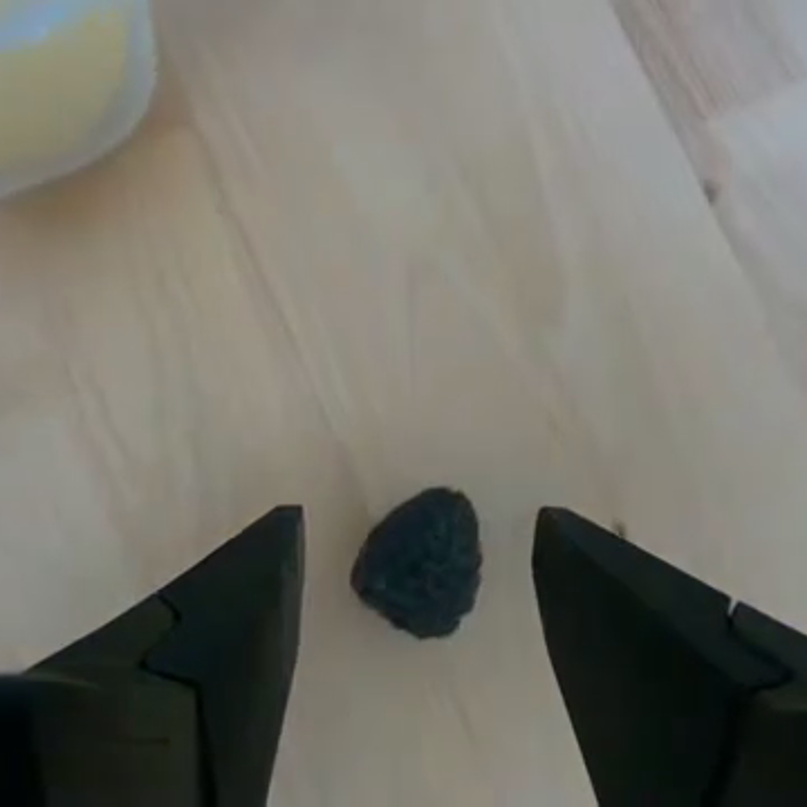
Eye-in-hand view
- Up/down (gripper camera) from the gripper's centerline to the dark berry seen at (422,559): down
